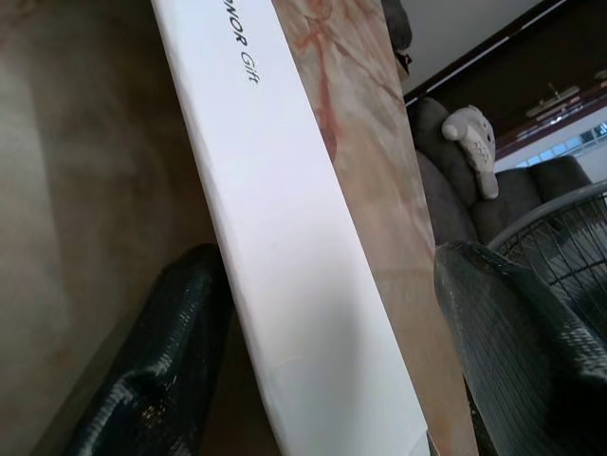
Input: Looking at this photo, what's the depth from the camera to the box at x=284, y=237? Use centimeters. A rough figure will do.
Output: 10
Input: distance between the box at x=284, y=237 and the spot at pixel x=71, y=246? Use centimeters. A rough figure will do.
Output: 5
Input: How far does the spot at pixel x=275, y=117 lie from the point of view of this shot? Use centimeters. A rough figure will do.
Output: 12
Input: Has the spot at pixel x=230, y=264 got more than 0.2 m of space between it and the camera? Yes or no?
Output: no
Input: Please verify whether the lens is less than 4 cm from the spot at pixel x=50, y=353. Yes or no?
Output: no
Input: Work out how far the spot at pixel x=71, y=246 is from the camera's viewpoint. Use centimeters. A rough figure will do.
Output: 9
